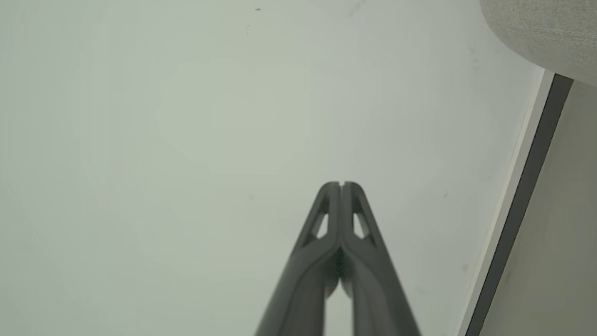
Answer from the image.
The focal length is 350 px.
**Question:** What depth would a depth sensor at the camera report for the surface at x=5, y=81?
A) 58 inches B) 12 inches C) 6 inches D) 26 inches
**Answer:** D)

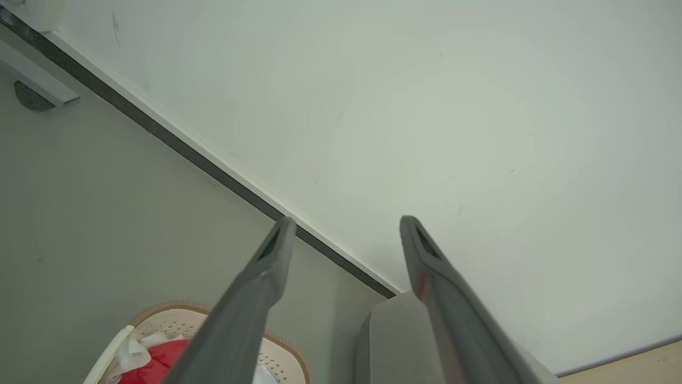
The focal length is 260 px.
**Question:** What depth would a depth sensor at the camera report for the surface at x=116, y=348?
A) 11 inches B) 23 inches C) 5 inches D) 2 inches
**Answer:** A)

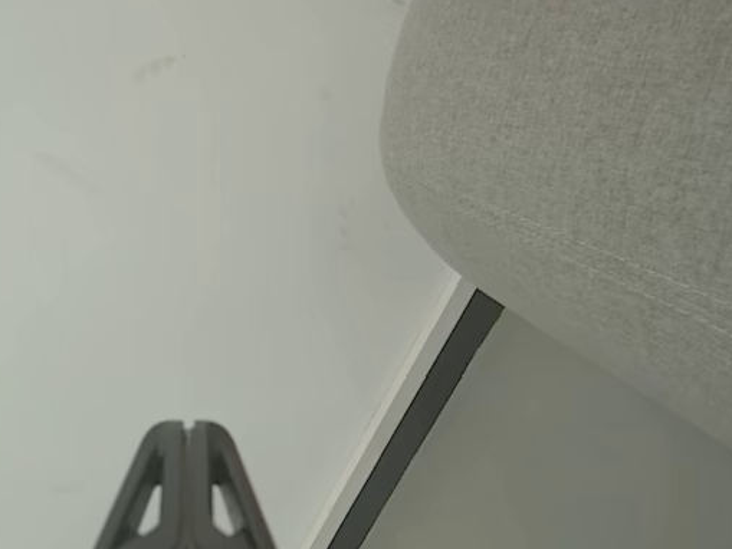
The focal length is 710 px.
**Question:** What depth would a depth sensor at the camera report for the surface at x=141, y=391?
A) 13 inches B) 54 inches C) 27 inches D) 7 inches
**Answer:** C)

